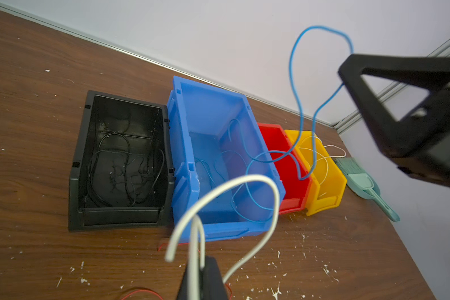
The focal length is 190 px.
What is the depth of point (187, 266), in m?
0.08
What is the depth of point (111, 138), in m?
0.34
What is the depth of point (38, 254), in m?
0.23
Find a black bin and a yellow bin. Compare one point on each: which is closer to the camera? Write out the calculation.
Black bin: pixel (118, 224), depth ≈ 24.8 cm
Yellow bin: pixel (326, 200), depth ≈ 43.2 cm
Depths: 24.8 < 43.2
Answer: black bin
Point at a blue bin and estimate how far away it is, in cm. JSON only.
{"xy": [222, 230], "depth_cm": 27.6}
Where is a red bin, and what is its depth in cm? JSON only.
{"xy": [291, 205], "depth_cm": 39.4}
